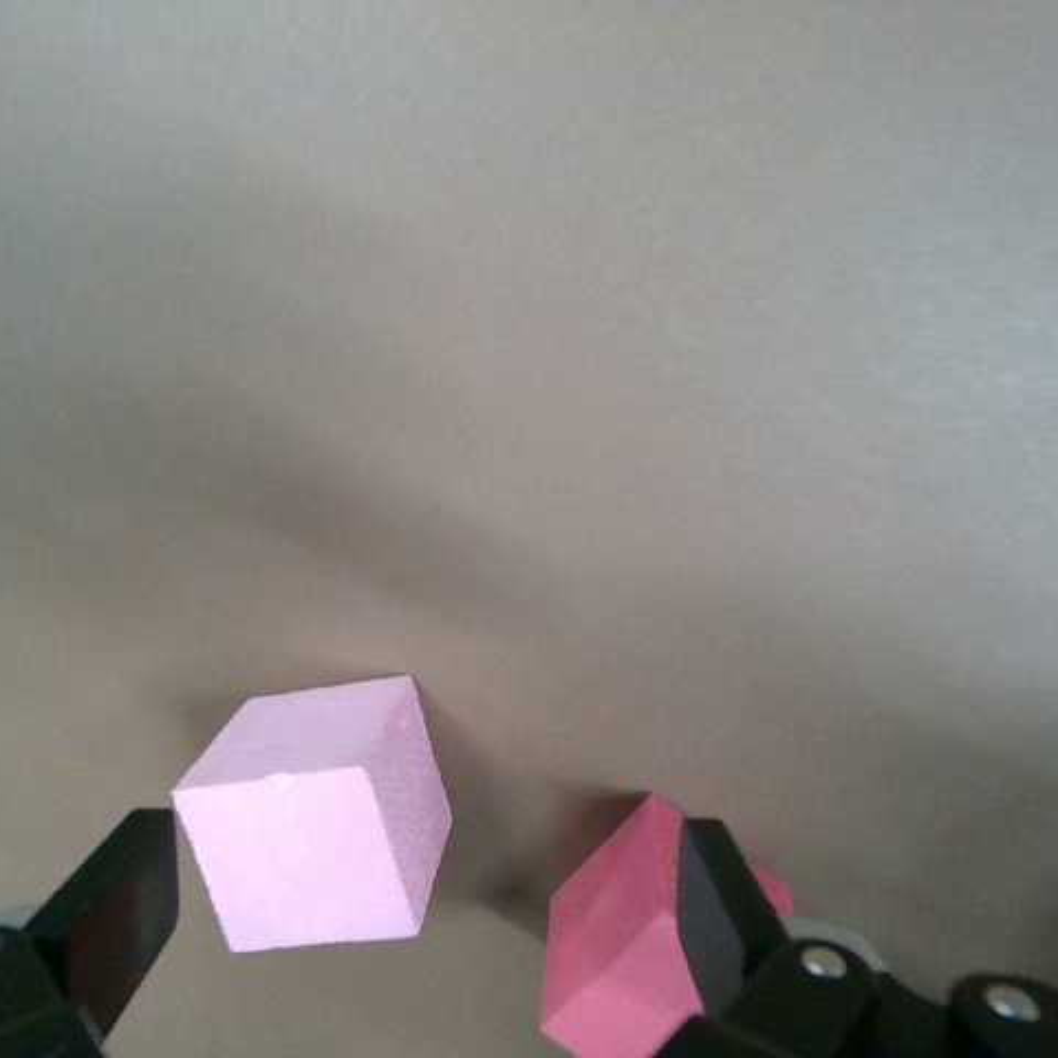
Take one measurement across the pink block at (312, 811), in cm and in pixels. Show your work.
Real size ≈ 8.0 cm
Edge pixels: (294, 694), (332, 942)
Apparent size = √((332 - 294)² + (942 - 694)²) = 251 px
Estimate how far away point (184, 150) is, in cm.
25.7
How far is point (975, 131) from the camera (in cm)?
22.8
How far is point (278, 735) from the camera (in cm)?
27.3
